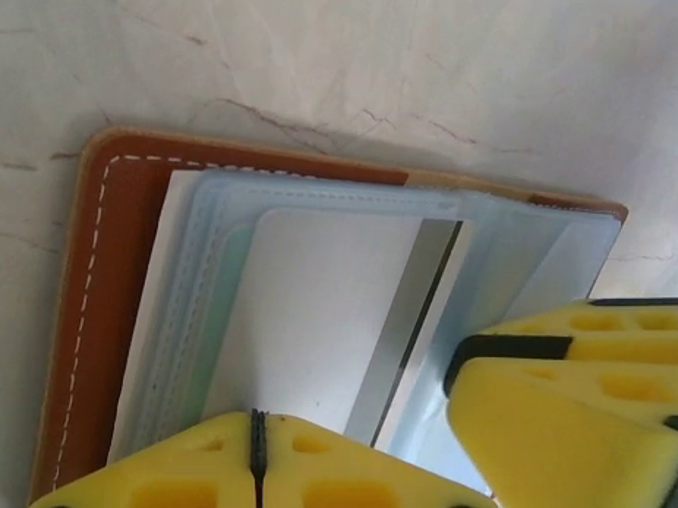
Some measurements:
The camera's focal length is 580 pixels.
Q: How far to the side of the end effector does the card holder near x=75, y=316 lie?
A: 25mm left
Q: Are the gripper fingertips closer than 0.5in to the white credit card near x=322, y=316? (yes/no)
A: no
